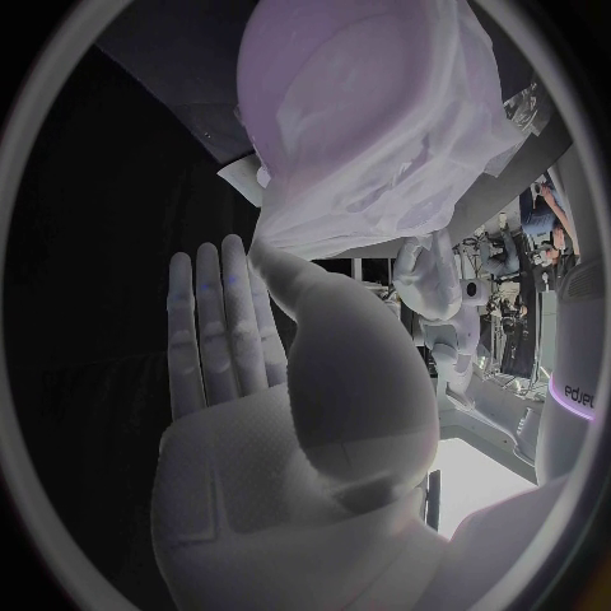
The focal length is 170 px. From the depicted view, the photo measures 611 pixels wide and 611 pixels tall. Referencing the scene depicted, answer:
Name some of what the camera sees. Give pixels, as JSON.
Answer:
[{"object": "mask", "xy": [371, 141]}]

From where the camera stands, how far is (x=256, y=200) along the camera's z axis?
1.155ft
